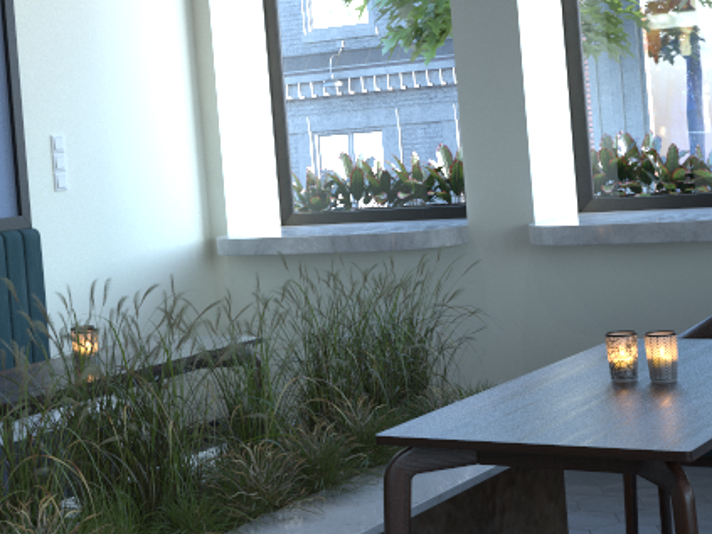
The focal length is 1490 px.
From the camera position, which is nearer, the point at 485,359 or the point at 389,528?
the point at 389,528

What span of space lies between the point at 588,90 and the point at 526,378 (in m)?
3.12

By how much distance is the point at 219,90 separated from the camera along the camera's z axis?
7.27 metres

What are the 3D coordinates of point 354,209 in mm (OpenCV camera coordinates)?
(-11, -288, 7506)

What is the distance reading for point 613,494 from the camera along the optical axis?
5.82 meters

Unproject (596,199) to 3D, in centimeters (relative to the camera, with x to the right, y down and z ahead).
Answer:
(107, -31, 684)

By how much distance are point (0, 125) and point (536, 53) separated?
233 centimetres

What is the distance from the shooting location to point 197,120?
729 centimetres

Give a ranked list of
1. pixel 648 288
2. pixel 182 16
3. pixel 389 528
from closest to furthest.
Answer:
pixel 389 528 → pixel 648 288 → pixel 182 16

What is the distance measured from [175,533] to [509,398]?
2.82ft

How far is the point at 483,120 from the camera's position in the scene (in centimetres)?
654

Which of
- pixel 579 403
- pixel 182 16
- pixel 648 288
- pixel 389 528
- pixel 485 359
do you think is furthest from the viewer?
pixel 182 16

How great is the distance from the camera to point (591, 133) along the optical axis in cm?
683

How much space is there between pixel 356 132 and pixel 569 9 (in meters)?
1.26

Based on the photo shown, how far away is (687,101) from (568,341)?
117cm

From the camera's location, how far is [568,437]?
3181mm

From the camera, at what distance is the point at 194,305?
7232mm

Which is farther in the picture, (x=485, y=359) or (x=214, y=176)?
(x=214, y=176)

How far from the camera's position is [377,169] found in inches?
292

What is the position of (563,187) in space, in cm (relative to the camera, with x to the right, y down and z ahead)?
(91, -36, 675)

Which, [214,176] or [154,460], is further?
[214,176]

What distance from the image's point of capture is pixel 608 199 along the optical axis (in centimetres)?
681

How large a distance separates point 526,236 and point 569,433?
11.0 feet
